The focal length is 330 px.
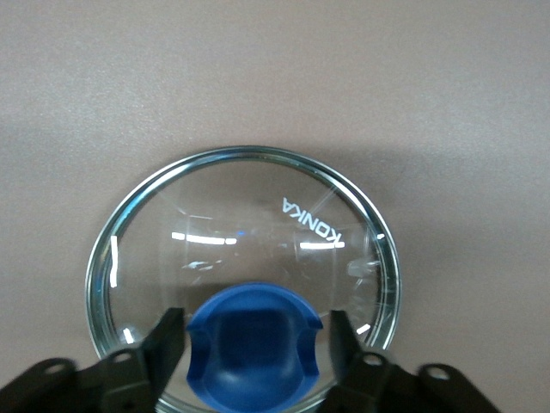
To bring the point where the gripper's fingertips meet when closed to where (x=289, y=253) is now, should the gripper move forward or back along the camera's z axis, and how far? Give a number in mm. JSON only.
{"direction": "forward", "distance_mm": 25}

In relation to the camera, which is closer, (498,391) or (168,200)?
(168,200)

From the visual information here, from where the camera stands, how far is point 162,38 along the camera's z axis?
0.16 metres

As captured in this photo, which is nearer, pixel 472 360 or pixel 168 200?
pixel 168 200

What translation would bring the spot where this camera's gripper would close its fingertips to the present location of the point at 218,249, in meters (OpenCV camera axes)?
(-0.022, -0.040, 0.019)

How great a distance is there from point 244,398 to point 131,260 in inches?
3.61

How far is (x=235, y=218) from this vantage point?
181mm

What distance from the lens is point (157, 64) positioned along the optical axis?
0.535 ft

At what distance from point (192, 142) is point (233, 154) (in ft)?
0.07

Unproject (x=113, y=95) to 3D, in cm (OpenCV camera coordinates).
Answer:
(-8.1, -5.7, 16.3)

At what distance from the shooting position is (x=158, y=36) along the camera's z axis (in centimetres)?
16.1

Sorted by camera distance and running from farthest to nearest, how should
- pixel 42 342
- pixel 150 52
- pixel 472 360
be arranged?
1. pixel 472 360
2. pixel 42 342
3. pixel 150 52

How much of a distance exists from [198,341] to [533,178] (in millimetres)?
211

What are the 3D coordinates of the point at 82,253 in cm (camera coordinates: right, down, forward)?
(-10.4, 2.3, 17.6)

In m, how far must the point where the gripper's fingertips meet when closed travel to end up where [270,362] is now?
0.02

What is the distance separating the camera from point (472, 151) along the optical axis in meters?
0.19

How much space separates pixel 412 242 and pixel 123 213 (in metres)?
0.16

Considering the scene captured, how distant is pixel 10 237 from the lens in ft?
0.56

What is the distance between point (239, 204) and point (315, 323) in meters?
0.07

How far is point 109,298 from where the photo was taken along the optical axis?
0.592 ft

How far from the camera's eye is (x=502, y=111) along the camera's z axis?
0.19m

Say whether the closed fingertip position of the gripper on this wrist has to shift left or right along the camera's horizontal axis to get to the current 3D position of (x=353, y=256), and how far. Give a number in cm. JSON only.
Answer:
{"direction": "right", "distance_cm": 5.4}

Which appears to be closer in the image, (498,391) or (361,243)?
(361,243)

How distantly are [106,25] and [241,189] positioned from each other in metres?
0.10

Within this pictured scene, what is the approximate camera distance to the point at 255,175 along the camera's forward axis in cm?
17.8

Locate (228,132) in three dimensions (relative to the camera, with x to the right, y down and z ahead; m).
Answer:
(-0.026, -0.040, 0.173)

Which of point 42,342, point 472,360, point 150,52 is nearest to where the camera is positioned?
point 150,52
